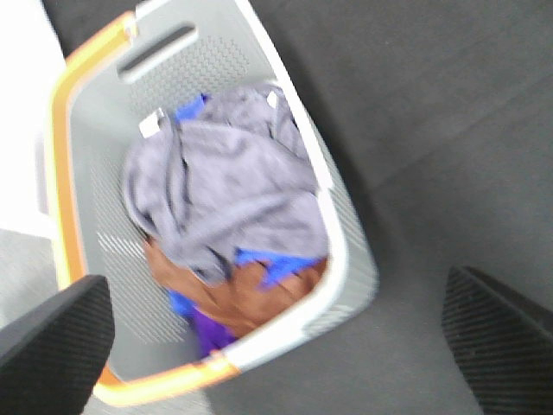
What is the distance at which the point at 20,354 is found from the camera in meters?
0.08

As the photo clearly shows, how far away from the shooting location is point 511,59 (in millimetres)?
479

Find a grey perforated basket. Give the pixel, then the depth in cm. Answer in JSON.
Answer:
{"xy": [341, 251], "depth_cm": 29.6}

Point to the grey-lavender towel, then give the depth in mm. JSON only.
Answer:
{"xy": [226, 183], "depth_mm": 524}

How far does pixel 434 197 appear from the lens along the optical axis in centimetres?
47.2

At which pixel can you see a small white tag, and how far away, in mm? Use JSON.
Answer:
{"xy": [153, 125], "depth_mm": 573}

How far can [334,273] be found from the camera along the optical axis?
29.7cm

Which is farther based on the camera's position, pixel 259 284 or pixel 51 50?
pixel 51 50

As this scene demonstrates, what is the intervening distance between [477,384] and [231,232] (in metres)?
0.38

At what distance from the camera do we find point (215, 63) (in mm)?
549

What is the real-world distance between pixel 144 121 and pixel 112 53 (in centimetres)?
11.1

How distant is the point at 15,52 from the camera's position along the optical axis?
2.109 feet

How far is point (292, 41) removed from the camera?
2.006 ft

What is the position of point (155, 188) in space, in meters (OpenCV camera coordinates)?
(-0.145, 0.000, 0.516)

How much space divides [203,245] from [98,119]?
20.8 cm

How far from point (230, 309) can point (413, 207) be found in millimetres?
235

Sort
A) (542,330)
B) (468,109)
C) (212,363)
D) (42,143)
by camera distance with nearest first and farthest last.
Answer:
(542,330) → (212,363) → (468,109) → (42,143)

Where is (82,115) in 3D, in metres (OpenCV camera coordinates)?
(-0.226, -0.086, 0.504)

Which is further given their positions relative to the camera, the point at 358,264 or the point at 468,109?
the point at 468,109

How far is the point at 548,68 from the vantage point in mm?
461
